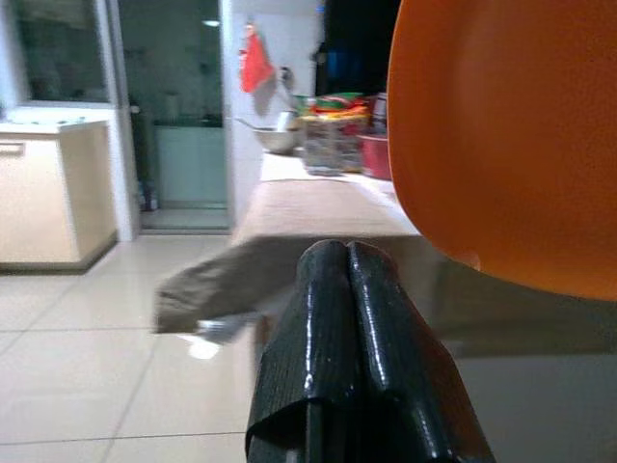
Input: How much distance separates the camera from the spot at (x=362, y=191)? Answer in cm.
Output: 57.3 centimetres
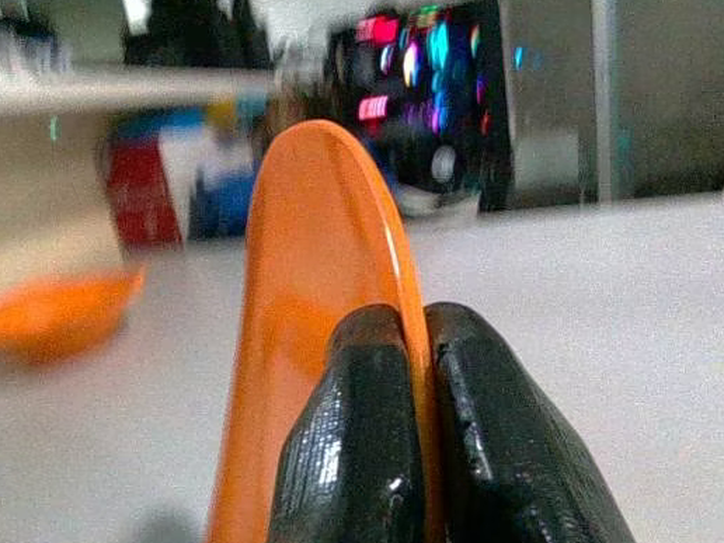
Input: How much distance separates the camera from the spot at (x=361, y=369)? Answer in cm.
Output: 6.8 centimetres
